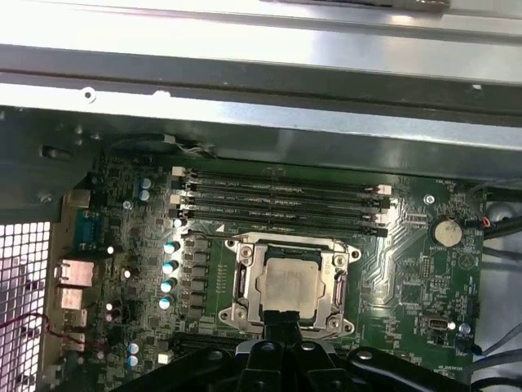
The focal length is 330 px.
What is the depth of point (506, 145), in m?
0.10
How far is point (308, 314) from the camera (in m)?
0.24
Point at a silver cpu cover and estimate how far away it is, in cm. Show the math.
Position in the image: (285, 273)
Opposite edges: (234, 281), (345, 290)
Size in pixels = sqrt((345 - 234)^2 + (290 - 281)^2) = 111 px
True size: about 8.2 cm
Depth = focal length * true size / size in pixels = 330 * 8.2 / 111 = 24.4 cm
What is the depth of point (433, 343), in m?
0.24
